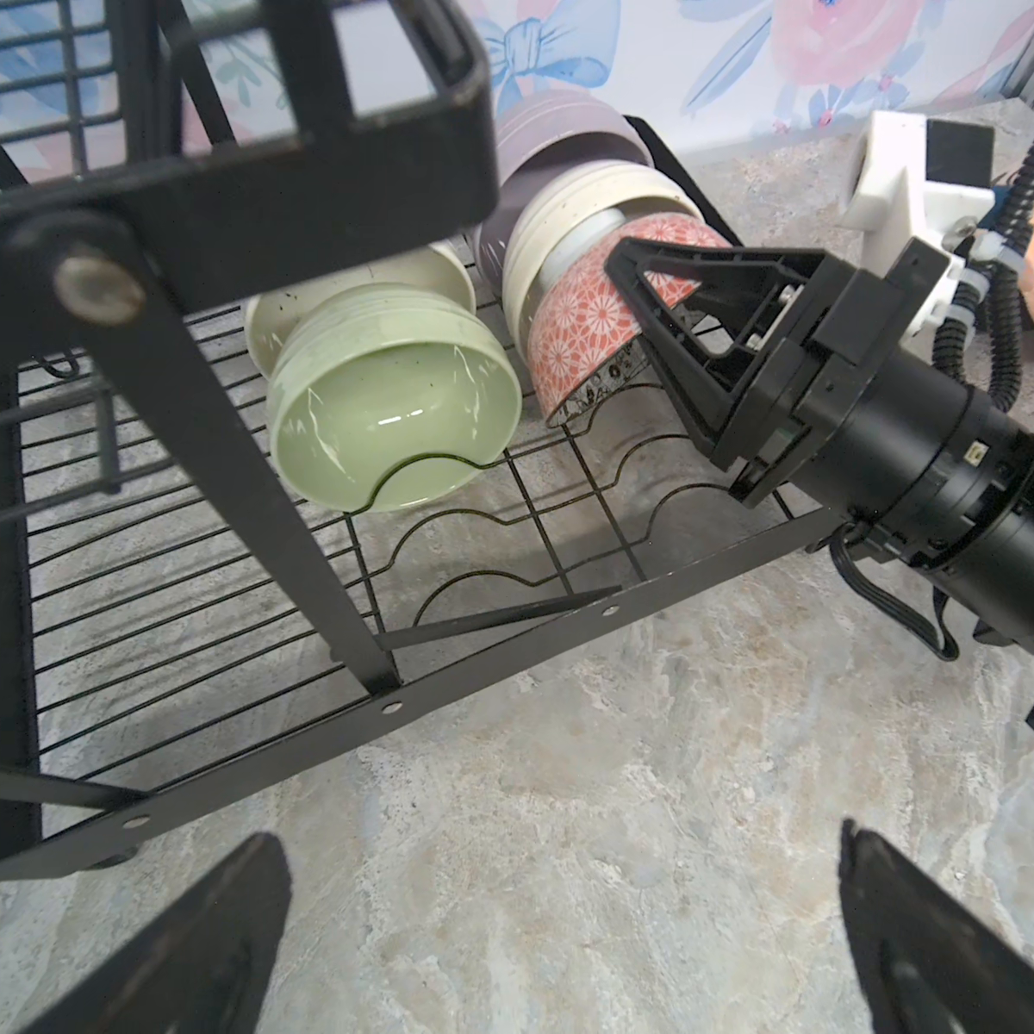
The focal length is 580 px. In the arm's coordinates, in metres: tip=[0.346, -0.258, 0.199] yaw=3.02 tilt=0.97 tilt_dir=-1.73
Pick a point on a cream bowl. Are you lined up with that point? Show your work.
Cream bowl: pixel (578, 208)
Going straight down, the gripper lands at: (552, 862)
Offset right in the image ≈ 0.009 m
Offset up in the image ≈ 0.242 m
Image right, in the arm's axes = (cos(yaw), sin(yaw)) = (cos(3.02), sin(3.02)) = (-0.993, 0.121)
Image up, in the arm's axes = (-sin(yaw), cos(yaw)) = (-0.121, -0.993)
Move = offset right × image right + offset up × image up = 0.009 × (-0.993, 0.121) + 0.242 × (-0.121, -0.993) = (-0.038, -0.239) m
Goal = tip + move = (0.346, -0.258) + (-0.038, -0.239) = (0.308, -0.497) m
Length of the move = √((-0.038)² + (-0.239)²) = 0.242 m
Lined up (within 0.02 m)? 0.242 ≥ 0.02, so no
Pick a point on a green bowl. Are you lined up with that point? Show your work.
Green bowl: pixel (392, 431)
Going straight down, the gripper lands at: (552, 862)
Offset right in the image ≈ -0.084 m
Offset up in the image ≈ 0.183 m
Image right, in the arm's axes = (cos(yaw), sin(yaw)) = (cos(3.02), sin(3.02)) = (-0.993, 0.121)
Image up, in the arm's axes = (-sin(yaw), cos(yaw)) = (-0.121, -0.993)
Move = offset right × image right + offset up × image up = -0.084 × (-0.993, 0.121) + 0.183 × (-0.121, -0.993) = (0.061, -0.192) m
Goal = tip + move = (0.346, -0.258) + (0.061, -0.192) = (0.407, -0.450) m
Length of the move = √(0.061² + (-0.192)²) = 0.201 m
Lined up (within 0.02 m)? 0.201 ≥ 0.02, so no
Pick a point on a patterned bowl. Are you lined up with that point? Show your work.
Patterned bowl: pixel (578, 331)
Going straight down, the gripper lands at: (552, 862)
Offset right in the image ≈ 0.008 m
Offset up in the image ≈ 0.178 m
Image right, in the arm's axes = (cos(yaw), sin(yaw)) = (cos(3.02), sin(3.02)) = (-0.993, 0.121)
Image up, in the arm's axes = (-sin(yaw), cos(yaw)) = (-0.121, -0.993)
Move = offset right × image right + offset up × image up = 0.008 × (-0.993, 0.121) + 0.178 × (-0.121, -0.993) = (-0.029, -0.176) m
Goal = tip + move = (0.346, -0.258) + (-0.029, -0.176) = (0.317, -0.434) m
Length of the move = √((-0.029)² + (-0.176)²) = 0.178 m
Lined up (within 0.02 m)? 0.178 ≥ 0.02, so no
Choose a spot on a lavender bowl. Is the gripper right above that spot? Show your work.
Lavender bowl: pixel (557, 135)
Going straight down, the gripper lands at: (552, 862)
Offset right in the image ≈ -0.001 m
Offset up in the image ≈ 0.295 m
Image right, in the arm's axes = (cos(yaw), sin(yaw)) = (cos(3.02), sin(3.02)) = (-0.993, 0.121)
Image up, in the arm's axes = (-sin(yaw), cos(yaw)) = (-0.121, -0.993)
Move = offset right × image right + offset up × image up = -0.001 × (-0.993, 0.121) + 0.295 × (-0.121, -0.993) = (-0.035, -0.293) m
Goal = tip + move = (0.346, -0.258) + (-0.035, -0.293) = (0.311, -0.551) m
Length of the move = √((-0.035)² + (-0.293)²) = 0.295 m
Lined up (within 0.02 m)? 0.295 ≥ 0.02, so no
